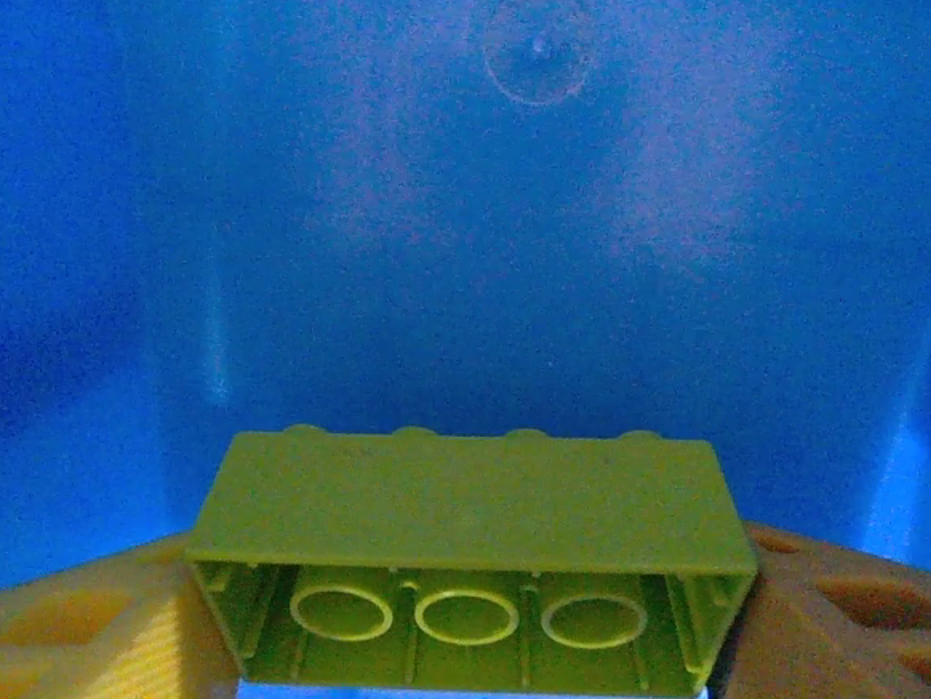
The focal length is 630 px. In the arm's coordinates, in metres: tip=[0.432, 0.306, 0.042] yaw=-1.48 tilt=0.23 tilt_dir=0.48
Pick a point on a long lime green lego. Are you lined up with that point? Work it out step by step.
Long lime green lego: at (527, 562)
Going straight down, the gripper lands at: (471, 554)
Gap right in the image ~ 0.008 m
Gap up in the image ~ 0.014 m
Image right, in the arm's axes = (cos(yaw), sin(yaw)) = (cos(-1.48), sin(-1.48)) = (0.091, -0.996)
Image up, in the arm's axes = (-sin(yaw), cos(yaw)) = (0.996, 0.091)
Move = gap right * image right + gap up * image up = 0.008 * (0.091, -0.996) + 0.014 * (0.996, 0.091) = (0.015, -0.007) m
Goal = tip + move = (0.432, 0.306) + (0.015, -0.007) = (0.447, 0.299) m
Distance to move = sqrt(0.015**2 + (-0.007)**2) = 0.017 m
Lined up (within 0.02 m)? 0.017 < 0.02, so yes
